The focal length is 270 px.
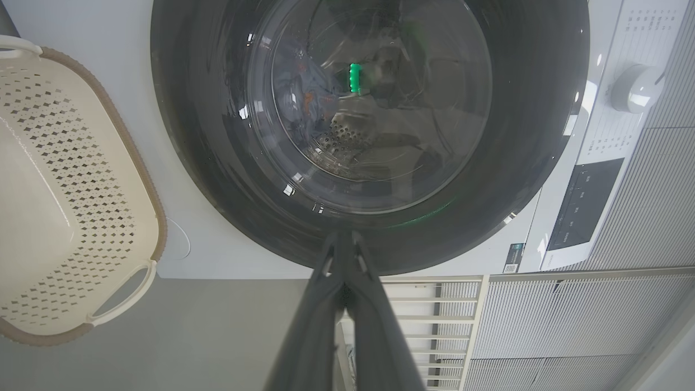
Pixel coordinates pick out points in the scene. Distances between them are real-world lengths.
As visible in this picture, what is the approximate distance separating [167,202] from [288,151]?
21.8 centimetres

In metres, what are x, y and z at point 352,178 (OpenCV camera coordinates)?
(0.008, -0.025, 0.416)

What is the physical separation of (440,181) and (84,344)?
60.5cm

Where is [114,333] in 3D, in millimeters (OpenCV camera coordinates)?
(-409, 242, 459)

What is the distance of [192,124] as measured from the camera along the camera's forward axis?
337 millimetres

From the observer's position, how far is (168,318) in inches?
22.56

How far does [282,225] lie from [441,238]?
0.230 meters

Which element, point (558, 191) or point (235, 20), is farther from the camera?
point (558, 191)

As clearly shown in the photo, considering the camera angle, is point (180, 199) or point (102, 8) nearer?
point (102, 8)

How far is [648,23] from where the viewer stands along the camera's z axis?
0.982 ft

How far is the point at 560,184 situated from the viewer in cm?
39.5

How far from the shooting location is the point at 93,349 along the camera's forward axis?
419mm

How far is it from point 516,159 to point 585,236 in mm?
265

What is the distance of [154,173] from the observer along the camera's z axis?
0.415 metres

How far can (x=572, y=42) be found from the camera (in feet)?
0.858

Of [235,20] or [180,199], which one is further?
[180,199]

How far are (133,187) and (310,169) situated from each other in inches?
10.15

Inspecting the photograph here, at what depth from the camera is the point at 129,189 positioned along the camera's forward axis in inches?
15.55

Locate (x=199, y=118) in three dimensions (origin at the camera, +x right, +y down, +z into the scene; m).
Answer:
(-0.178, -0.092, 0.335)

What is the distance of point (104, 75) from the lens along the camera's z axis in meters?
0.353

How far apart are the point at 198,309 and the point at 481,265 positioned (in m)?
0.656
